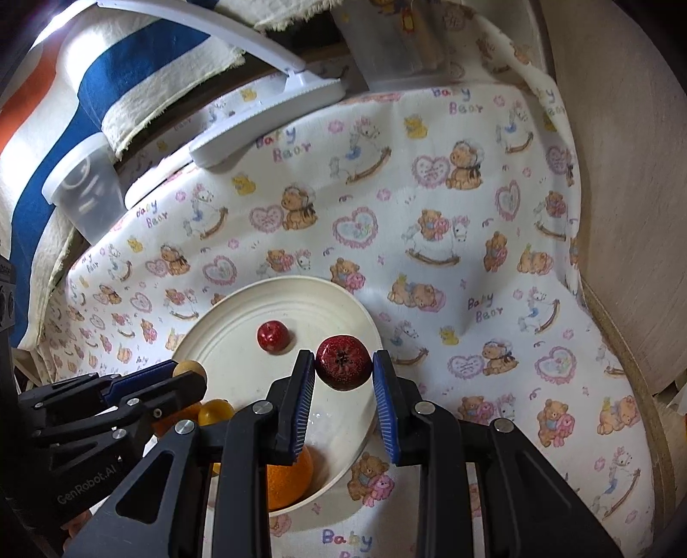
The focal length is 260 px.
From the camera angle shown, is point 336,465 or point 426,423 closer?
point 426,423

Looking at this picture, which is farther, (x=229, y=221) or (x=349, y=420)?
(x=229, y=221)

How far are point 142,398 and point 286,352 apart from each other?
118 mm

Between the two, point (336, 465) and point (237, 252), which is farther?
point (237, 252)

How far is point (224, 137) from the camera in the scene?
0.141 m

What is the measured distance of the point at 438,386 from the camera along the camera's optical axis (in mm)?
164

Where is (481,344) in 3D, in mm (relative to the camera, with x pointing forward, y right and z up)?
(185, 109, -44)

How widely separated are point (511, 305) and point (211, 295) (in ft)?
0.933

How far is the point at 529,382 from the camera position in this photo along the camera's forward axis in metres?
0.138

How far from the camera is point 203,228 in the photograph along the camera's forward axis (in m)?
0.193

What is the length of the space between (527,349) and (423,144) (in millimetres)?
170

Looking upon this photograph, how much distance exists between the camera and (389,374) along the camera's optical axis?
0.330ft

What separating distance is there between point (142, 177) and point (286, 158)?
186 millimetres

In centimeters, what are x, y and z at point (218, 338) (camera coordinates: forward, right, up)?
(22.7, -11.8, -4.6)

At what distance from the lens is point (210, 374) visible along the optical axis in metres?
0.203

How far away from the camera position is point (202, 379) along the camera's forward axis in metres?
0.131

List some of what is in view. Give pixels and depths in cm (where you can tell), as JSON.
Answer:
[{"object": "dark red fruit", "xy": [344, 363], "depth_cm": 11.6}, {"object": "wooden wall", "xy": [623, 172]}, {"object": "small red fruit", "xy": [273, 337], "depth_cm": 19.3}, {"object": "cream plate", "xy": [223, 318], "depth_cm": 23.2}, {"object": "lidded clear tub", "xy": [86, 189]}]

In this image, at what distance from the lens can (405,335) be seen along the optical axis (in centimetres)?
20.5
